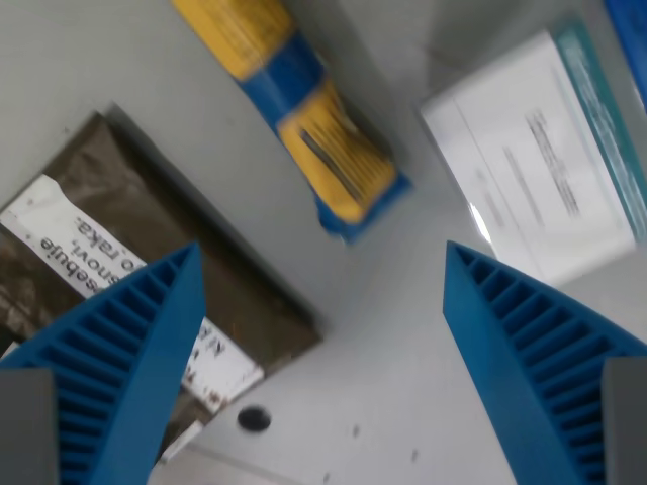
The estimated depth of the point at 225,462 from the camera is 34.0 centimetres.
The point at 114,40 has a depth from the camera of 25.2 centimetres.
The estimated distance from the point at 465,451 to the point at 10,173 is 26.7 centimetres.
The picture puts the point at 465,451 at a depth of 33.6 centimetres.
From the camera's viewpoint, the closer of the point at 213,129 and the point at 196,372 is the point at 213,129.
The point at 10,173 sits 27.5 centimetres from the camera.
